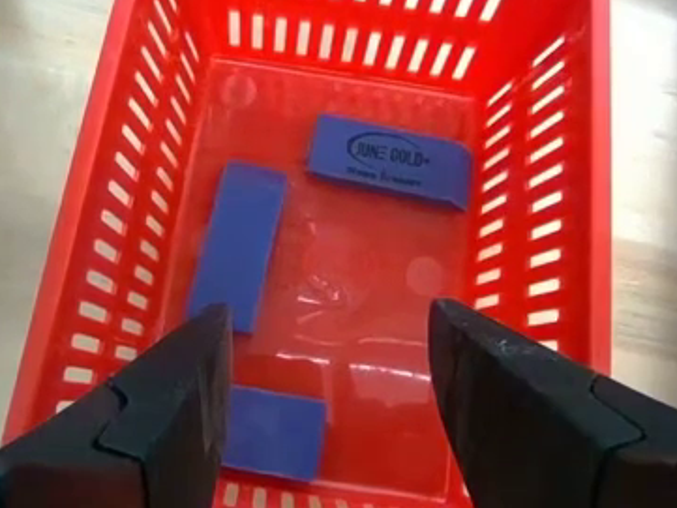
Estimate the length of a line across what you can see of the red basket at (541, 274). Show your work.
True size ≈ 11.7 cm
Opposite edges: (65, 192), (610, 298)
Apparent size = sqrt((610 - 65)^2 + (298 - 192)^2) = 555 px
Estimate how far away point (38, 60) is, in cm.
19.9
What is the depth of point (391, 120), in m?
0.195
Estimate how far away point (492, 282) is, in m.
0.170
